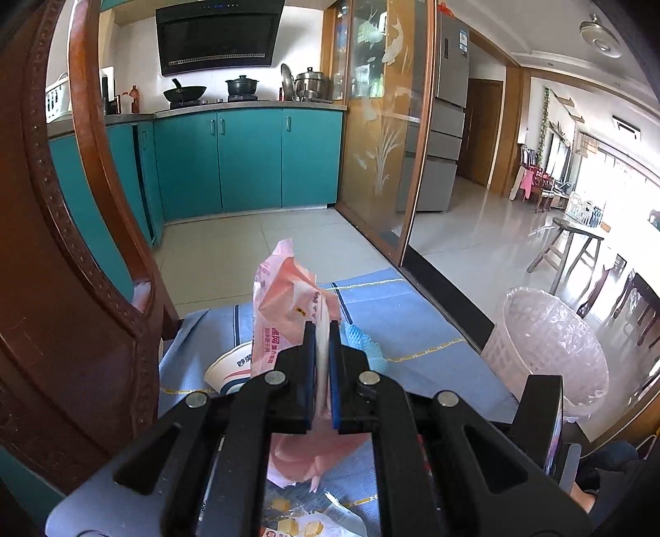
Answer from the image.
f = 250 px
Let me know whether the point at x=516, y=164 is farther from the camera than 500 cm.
Nope
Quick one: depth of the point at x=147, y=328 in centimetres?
21 cm
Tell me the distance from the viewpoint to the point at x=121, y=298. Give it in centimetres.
18 cm
